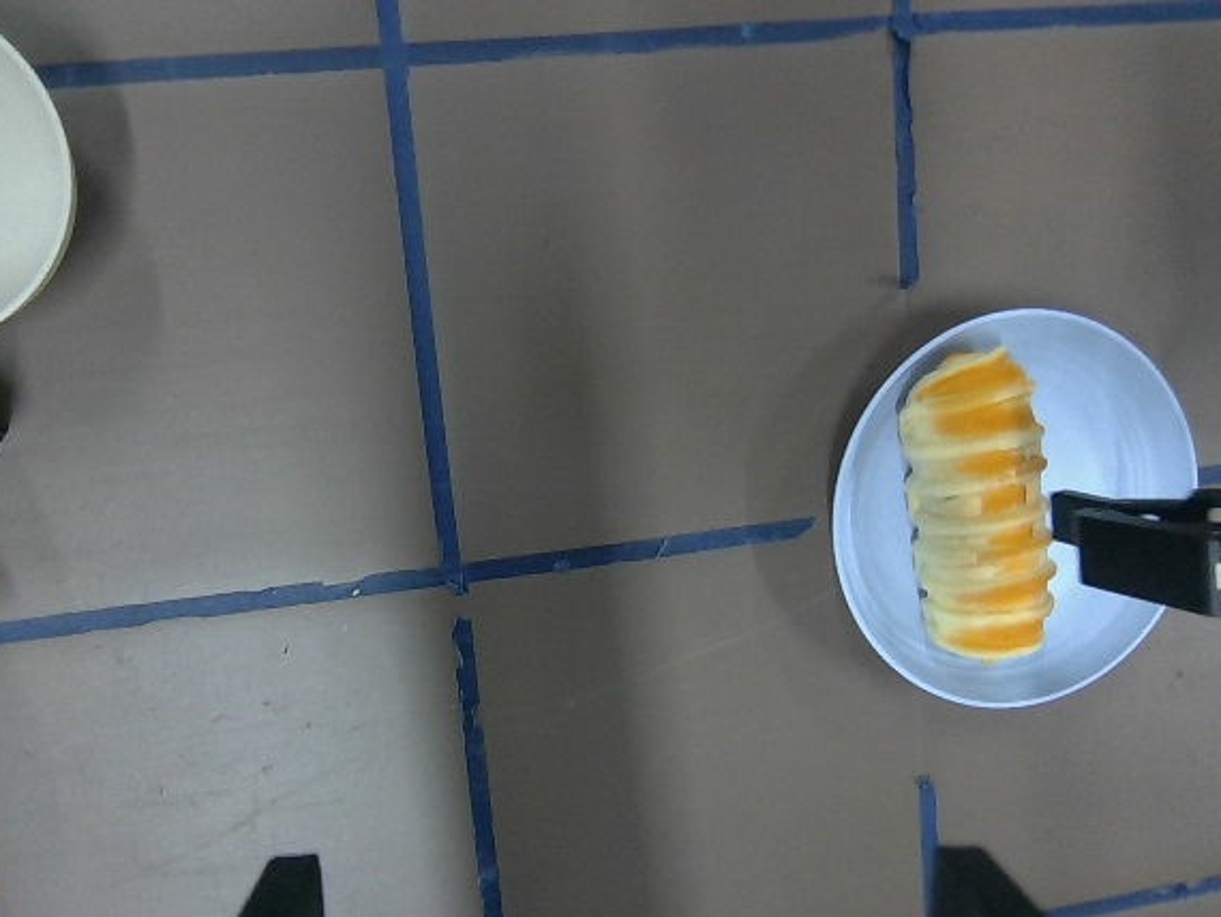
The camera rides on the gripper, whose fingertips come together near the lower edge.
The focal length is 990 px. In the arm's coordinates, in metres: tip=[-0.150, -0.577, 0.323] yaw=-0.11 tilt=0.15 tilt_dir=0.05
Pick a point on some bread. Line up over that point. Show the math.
Bread: at (975, 538)
Where the gripper would land: (469, 578)
Offset right in the picture ≈ 0.238 m
Offset up in the picture ≈ 0.015 m
Picture right, in the arm's axes = (cos(yaw), sin(yaw)) = (cos(-0.11), sin(-0.11)) = (0.994, -0.110)
Picture up, in the arm's axes = (-sin(yaw), cos(yaw)) = (0.110, 0.994)
Move = offset right * picture right + offset up * picture up = 0.238 * (0.994, -0.110) + 0.015 * (0.110, 0.994) = (0.238, -0.011) m
Goal = tip + move = (-0.150, -0.577) + (0.238, -0.011) = (0.088, -0.588) m
Distance to move = sqrt(0.238^2 + (-0.011)^2) = 0.238 m
Lined up already (within 0.02 m)? 0.238 >= 0.02, so no
